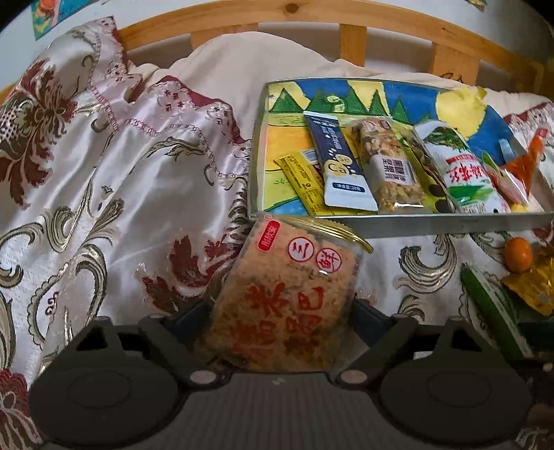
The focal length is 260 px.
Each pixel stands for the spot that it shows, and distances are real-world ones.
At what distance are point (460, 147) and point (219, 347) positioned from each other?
308mm

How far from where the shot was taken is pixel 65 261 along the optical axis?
0.173 metres

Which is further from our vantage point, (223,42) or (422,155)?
(223,42)

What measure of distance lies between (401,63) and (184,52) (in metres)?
0.412

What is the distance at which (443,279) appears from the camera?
0.175m

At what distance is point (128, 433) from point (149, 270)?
0.441 feet

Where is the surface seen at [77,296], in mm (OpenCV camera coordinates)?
(-123, 34, 118)

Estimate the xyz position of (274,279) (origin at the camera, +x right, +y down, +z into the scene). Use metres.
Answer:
(-0.003, 0.023, 0.150)

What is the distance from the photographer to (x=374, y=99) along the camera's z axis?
31.3cm

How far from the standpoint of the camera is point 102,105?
0.741 feet

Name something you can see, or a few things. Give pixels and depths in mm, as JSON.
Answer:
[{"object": "rice cake", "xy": [287, 291], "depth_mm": 148}]

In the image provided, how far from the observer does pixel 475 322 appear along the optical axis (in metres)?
0.148

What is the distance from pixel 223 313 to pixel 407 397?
0.113m

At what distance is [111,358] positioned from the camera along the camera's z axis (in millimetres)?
60

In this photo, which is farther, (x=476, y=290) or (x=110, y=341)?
(x=476, y=290)

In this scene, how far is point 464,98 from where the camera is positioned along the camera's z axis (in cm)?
28.5

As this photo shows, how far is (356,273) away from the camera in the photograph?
0.159 m

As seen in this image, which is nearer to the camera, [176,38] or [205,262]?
[205,262]
